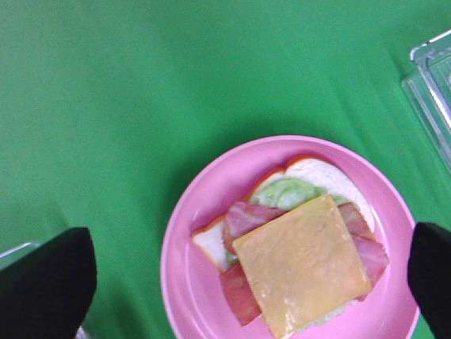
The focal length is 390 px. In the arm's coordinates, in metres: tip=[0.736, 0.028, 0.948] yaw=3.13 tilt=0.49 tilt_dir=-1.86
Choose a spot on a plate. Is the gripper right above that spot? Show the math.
Plate: pixel (376, 327)
Where the gripper would land: (210, 213)
Error right in the image ≈ 0.138 m
Error up in the image ≈ -0.091 m
Image right, in the arm's axes = (cos(yaw), sin(yaw)) = (cos(3.13), sin(3.13)) = (-1.000, 0.012)
Image up, in the arm's axes = (-sin(yaw), cos(yaw)) = (-0.012, -1.000)
Move = error right × image right + error up × image up = 0.138 × (-1.000, 0.012) + (-0.091) × (-0.012, -1.000) = (-0.137, 0.093) m
Goal = tip + move = (0.736, 0.028) + (-0.137, 0.093) = (0.599, 0.121) m
Length of the move = √((-0.137)² + 0.093²) = 0.166 m
Lined up (within 0.02 m)? 0.166 ≥ 0.02, so no
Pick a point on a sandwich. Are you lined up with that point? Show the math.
Sandwich: pixel (295, 252)
Where the gripper would land: (210, 213)
Error right in the image ≈ 0.064 m
Error up in the image ≈ -0.027 m
Image right, in the arm's axes = (cos(yaw), sin(yaw)) = (cos(3.13), sin(3.13)) = (-1.000, 0.012)
Image up, in the arm's axes = (-sin(yaw), cos(yaw)) = (-0.012, -1.000)
Move = error right × image right + error up × image up = 0.064 × (-1.000, 0.012) + (-0.027) × (-0.012, -1.000) = (-0.064, 0.028) m
Goal = tip + move = (0.736, 0.028) + (-0.064, 0.028) = (0.672, 0.056) m
Length of the move = √((-0.064)² + 0.028²) = 0.070 m
Lined up (within 0.02 m)? 0.070 ≥ 0.02, so no
